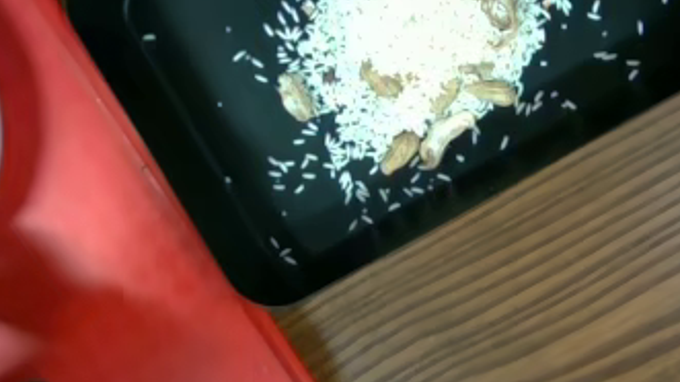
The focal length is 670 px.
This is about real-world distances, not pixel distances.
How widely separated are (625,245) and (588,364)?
0.217 ft

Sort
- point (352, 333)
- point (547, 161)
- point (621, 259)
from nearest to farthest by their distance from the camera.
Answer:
1. point (547, 161)
2. point (621, 259)
3. point (352, 333)

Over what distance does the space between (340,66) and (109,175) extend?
135mm

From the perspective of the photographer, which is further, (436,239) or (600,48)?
(436,239)

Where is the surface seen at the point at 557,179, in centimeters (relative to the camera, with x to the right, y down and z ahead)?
(11.0, -0.6, 33.0)

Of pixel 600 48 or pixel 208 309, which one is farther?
pixel 208 309

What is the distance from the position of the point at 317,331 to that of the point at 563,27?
0.200m

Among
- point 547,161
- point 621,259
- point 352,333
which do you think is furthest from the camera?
point 352,333

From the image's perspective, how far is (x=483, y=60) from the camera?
0.319m

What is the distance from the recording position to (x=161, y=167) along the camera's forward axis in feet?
1.062

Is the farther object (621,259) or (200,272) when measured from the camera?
(200,272)

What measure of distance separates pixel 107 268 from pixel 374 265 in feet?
0.471

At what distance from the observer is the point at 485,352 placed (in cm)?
35.0

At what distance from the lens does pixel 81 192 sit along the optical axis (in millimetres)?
361

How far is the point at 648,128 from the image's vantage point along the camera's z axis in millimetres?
320

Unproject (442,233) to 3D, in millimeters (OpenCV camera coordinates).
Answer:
(53, 22, 342)

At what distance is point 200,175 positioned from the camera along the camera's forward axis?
1.115 feet

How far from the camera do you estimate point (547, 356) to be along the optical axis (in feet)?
1.134

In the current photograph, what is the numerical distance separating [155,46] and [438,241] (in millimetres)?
176

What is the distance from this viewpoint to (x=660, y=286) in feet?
1.089

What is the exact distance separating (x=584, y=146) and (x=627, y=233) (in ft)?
0.197

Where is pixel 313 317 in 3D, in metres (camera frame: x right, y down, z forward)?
(-0.014, 0.067, 0.359)

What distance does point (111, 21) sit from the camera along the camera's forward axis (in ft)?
1.087
